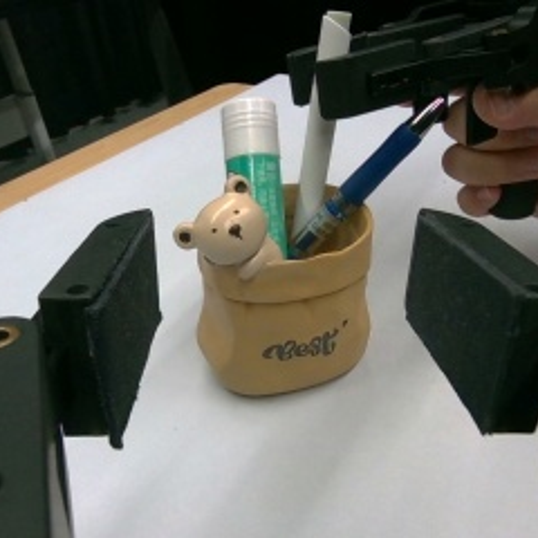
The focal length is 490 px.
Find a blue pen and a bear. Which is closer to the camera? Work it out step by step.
Blue pen: at (400, 142), depth ≈ 19.8 cm
Bear: at (225, 232), depth ≈ 17.7 cm
Compare the depths: 17.7 < 19.8
Closer to the camera: bear
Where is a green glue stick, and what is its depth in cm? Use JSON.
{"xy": [249, 115], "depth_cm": 21.6}
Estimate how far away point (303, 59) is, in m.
0.219
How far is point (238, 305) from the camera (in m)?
0.203
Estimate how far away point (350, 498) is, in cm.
19.1
